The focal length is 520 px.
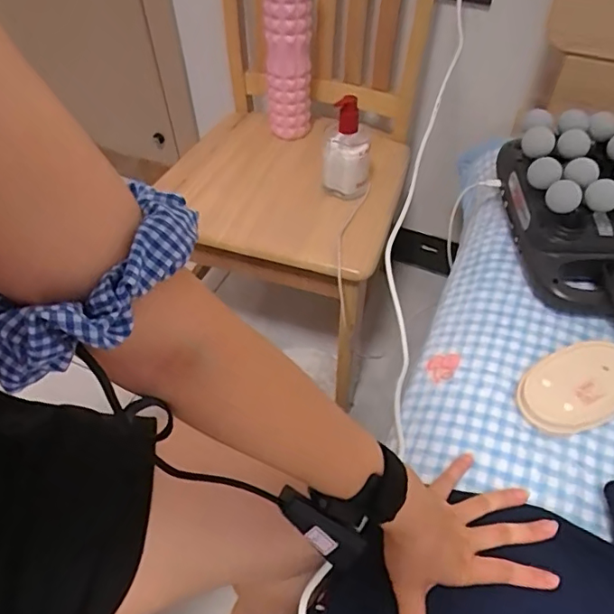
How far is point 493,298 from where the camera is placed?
0.617 meters

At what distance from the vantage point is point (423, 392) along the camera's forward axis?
1.845ft

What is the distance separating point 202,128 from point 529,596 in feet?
3.896

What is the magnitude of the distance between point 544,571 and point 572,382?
0.611 feet

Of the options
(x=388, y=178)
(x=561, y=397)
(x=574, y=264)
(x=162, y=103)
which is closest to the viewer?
(x=561, y=397)

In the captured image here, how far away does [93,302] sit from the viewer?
253 mm

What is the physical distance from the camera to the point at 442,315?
0.640 meters

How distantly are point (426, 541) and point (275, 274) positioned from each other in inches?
19.10

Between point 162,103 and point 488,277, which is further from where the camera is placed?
point 162,103

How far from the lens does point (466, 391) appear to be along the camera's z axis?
0.547m

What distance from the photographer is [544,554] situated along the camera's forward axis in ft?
1.443

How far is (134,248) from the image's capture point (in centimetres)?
26.5

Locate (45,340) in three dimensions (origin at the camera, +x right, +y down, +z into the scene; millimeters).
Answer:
(-120, 16, 241)

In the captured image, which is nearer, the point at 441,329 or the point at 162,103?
the point at 441,329

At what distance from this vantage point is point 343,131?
78.0 cm

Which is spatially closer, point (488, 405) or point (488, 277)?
point (488, 405)

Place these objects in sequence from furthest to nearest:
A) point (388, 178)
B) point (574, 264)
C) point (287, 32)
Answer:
1. point (388, 178)
2. point (287, 32)
3. point (574, 264)

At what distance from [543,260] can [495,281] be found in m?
0.058

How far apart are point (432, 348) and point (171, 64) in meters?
0.951

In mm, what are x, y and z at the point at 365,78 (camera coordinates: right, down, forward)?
(107, -420, 961)

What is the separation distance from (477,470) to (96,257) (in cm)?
39.6

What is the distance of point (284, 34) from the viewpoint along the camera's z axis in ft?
2.620

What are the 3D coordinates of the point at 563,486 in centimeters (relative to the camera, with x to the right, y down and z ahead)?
(23.5, 16.4, 48.0)
